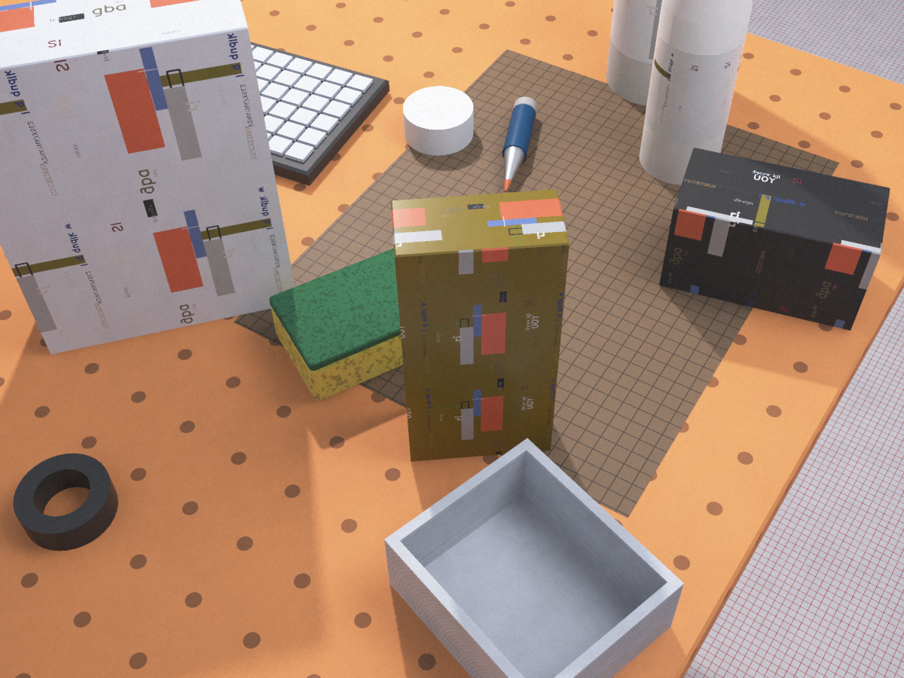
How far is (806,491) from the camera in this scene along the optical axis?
5.722 feet

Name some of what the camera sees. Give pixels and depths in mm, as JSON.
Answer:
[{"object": "box", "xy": [774, 237], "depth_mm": 684}]

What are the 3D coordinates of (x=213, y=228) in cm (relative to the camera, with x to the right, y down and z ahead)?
(-14.8, -6.9, 67.6)

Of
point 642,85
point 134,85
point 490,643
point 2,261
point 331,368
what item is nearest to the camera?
point 490,643

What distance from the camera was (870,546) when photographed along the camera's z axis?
1.677 meters

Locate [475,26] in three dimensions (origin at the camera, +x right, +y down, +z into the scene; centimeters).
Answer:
(2.1, -27.6, 96.0)

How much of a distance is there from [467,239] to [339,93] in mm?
384

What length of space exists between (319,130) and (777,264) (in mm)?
364

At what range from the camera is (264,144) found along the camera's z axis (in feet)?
2.096

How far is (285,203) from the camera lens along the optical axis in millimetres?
812

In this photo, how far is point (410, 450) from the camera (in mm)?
648

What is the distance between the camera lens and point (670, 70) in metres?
0.752

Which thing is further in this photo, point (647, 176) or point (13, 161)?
point (647, 176)

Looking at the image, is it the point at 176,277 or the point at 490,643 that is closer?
the point at 490,643

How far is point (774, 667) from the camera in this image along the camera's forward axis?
1553 mm

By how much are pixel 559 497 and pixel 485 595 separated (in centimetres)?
6.7

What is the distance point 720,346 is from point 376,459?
0.239 meters

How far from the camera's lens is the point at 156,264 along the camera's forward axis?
2.245 feet
